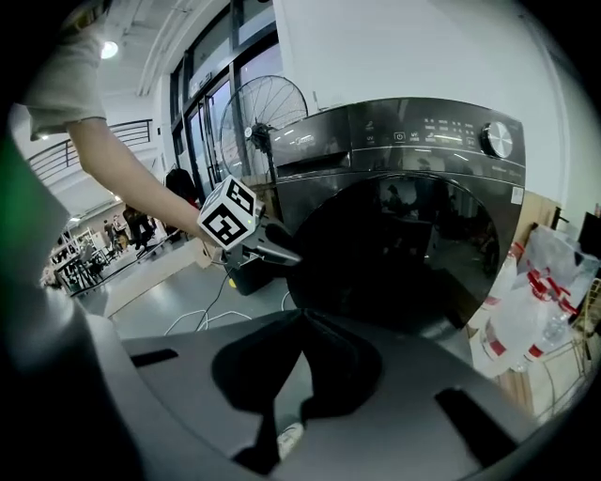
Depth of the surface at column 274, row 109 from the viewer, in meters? Around 0.963m.
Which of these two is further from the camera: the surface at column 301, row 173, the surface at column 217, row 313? Probably the surface at column 217, row 313.
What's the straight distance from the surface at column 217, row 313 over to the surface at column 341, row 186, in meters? Roughly 1.097m.
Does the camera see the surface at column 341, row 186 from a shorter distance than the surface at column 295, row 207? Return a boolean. True
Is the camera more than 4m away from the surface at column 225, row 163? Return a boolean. False
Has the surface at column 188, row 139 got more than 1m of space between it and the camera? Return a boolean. True
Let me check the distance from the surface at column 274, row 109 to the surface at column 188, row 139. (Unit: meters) Best guess: 2.651m.
